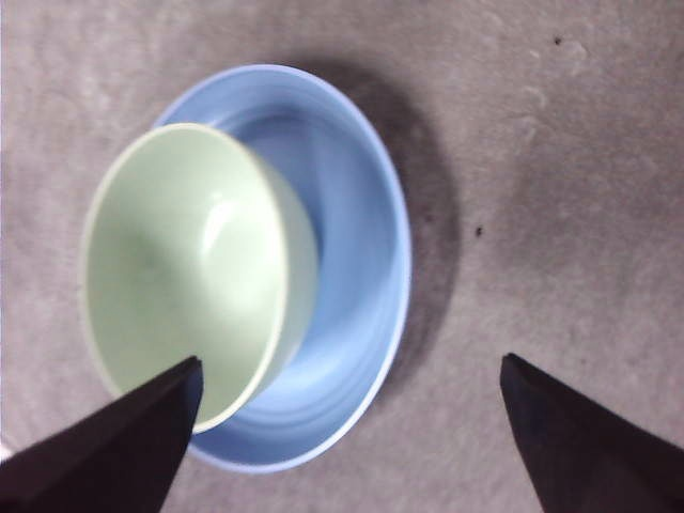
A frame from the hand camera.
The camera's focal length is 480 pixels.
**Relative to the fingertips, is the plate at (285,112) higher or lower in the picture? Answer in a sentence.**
The plate at (285,112) is higher in the picture.

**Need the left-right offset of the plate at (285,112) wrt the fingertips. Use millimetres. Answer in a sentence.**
Lining my fingers up with the plate takes a sideways move of 35 mm left.

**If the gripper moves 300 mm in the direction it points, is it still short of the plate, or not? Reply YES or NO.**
NO

